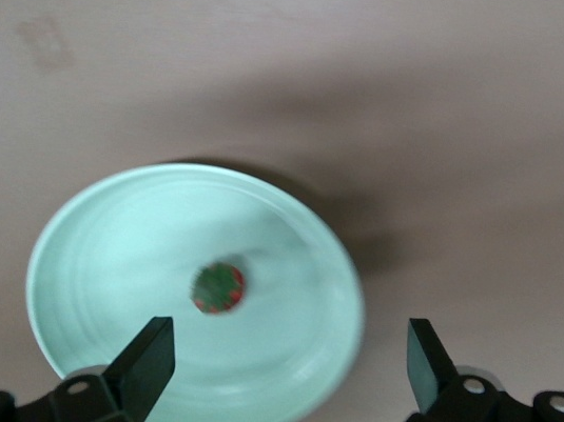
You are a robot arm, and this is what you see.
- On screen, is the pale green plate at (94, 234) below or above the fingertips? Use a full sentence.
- The pale green plate at (94, 234) appears above the fingertips in the image.
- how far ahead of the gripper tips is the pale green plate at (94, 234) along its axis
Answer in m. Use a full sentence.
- Measured along the approach axis, the fingertips are short of the pale green plate at (94, 234) by 0.075 meters.
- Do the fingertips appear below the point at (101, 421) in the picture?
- No.
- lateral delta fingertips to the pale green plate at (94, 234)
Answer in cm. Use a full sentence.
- To be in line with the pale green plate at (94, 234), the fingertips should slide 12.0 centimeters left.
